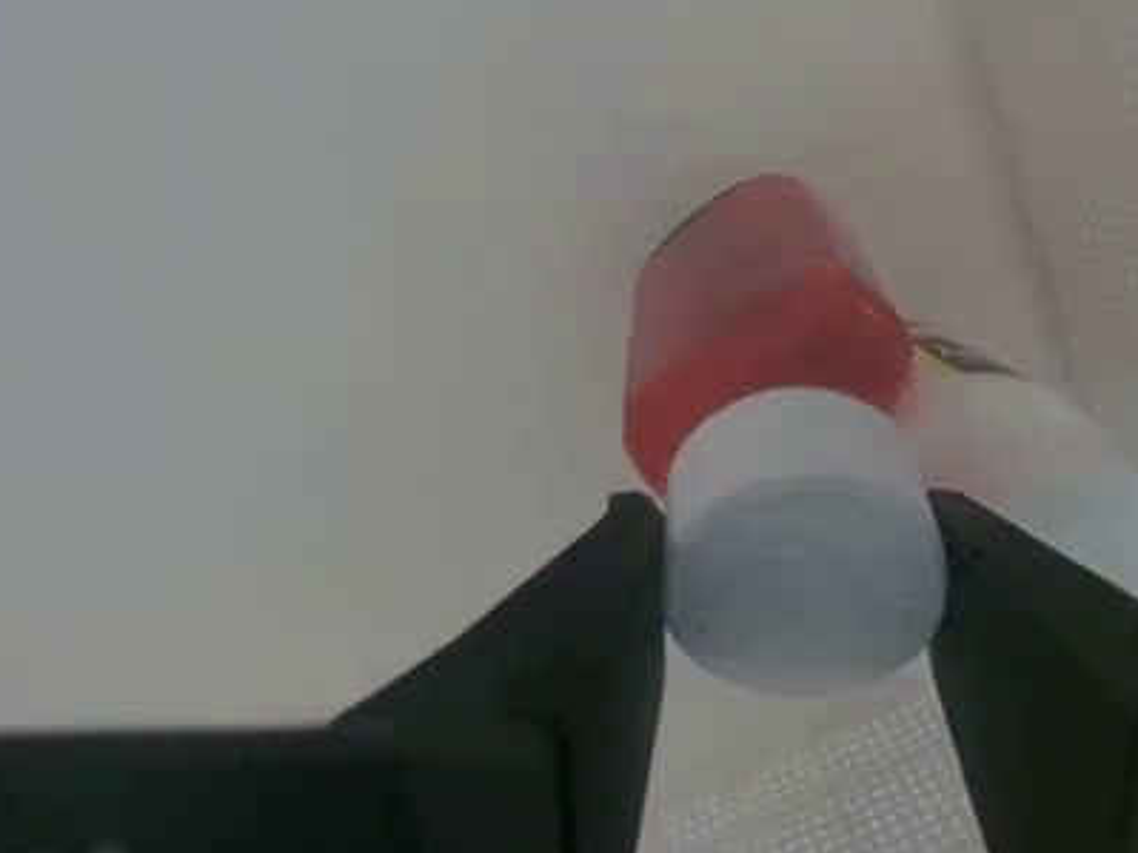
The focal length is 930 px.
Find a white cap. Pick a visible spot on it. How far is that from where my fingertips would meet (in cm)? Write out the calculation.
Where the fingertips would meet: pixel (797, 552), depth ≈ 10.9 cm
White cap: pixel (805, 537), depth ≈ 9.0 cm
Ahead = object depth − fingertip depth = 9.0 − 10.9 = -1.9 cm
Right of the fingertips ≈ -0.1 cm
Down from the fingertips ≈ -0.5 cm
Straight-line distance = √(ahead² + right² + down²) = √((-1.9)² + (-0.1)² + (-0.5)²) = 2.0 cm
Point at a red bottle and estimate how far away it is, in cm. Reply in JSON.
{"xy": [765, 318], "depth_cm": 12.6}
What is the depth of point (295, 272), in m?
0.185
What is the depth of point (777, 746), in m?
0.227
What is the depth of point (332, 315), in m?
0.188
